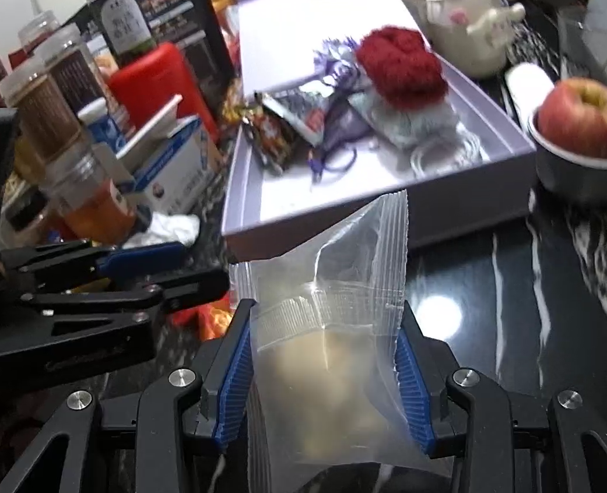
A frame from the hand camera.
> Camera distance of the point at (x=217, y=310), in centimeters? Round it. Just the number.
22
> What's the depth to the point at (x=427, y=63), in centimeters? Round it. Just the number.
25
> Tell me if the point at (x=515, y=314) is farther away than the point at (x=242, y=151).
No.
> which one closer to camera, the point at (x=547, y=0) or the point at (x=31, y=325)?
point at (x=31, y=325)
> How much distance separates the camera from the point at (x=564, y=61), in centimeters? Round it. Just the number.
24
